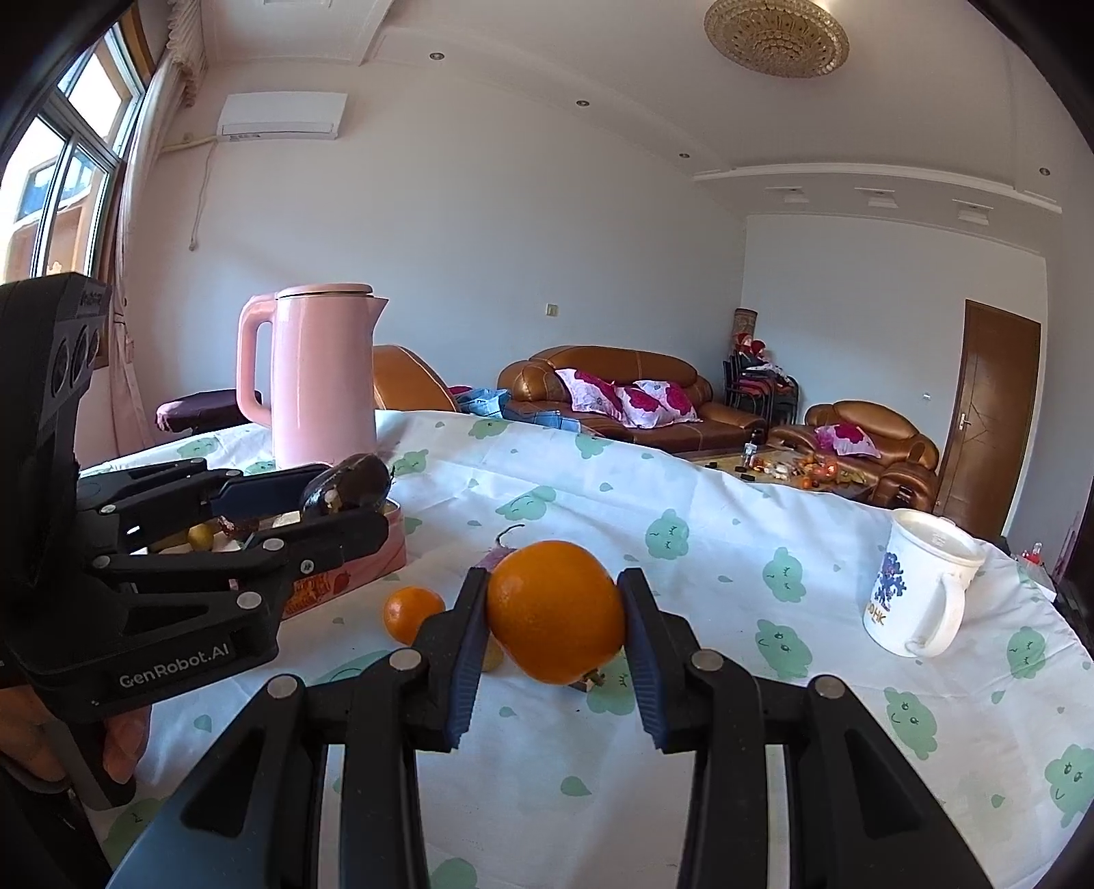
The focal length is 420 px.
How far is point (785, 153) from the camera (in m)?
2.403
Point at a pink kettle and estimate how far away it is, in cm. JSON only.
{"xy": [321, 415], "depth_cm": 42.0}
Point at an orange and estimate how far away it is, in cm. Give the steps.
Location: (552, 600)
Edge pixels: (501, 645), (608, 574)
Size in pixels = √((608 − 501)² + (645 − 574)²) = 128 px
Real size ≈ 3.3 cm
Depth = focal length × real size ÷ size in pixels = 420 × 3.3 ÷ 128 = 10.8 cm
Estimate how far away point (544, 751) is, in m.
0.168
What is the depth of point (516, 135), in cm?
232.4
